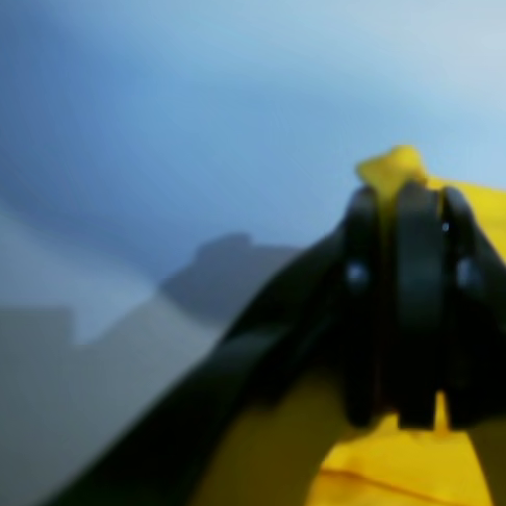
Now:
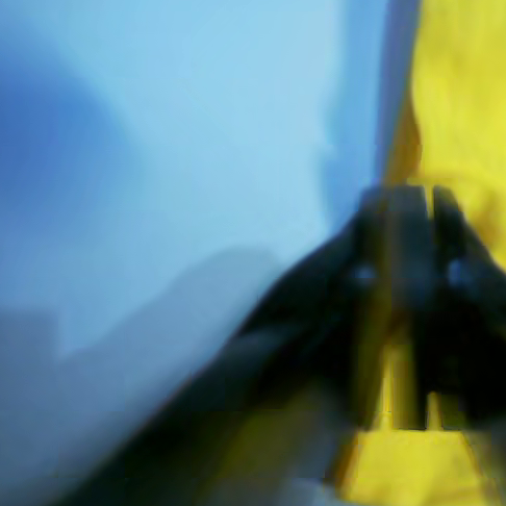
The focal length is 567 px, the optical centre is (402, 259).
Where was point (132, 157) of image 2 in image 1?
[68, 411]
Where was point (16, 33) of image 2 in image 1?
out of view
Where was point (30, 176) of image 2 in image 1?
out of view
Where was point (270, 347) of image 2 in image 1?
on the gripper
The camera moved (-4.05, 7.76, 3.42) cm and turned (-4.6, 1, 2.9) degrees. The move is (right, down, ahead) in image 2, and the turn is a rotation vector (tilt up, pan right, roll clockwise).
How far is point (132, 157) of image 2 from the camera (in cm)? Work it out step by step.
In image 1: (68, 411)
Lens distortion: small
Corrected for the turn = (68, 411) rotated by (4.6, -1, -2.9) degrees = (68, 381)
Shift in y = 381 - 157 = 224 px
Pixels from centre = 381 - 259 = 122 px
Depth = (focal length * move down - pixels from centre * move ahead) / shift = (567 * 7.76 - 122 * 3.42) / 224 = (4399.92 - 417.24) / 224 = 3982.68 / 224 = 17.8 cm
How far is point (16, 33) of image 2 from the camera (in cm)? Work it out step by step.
In image 1: out of view, so can't triangulate
Depth: about 16.9 cm
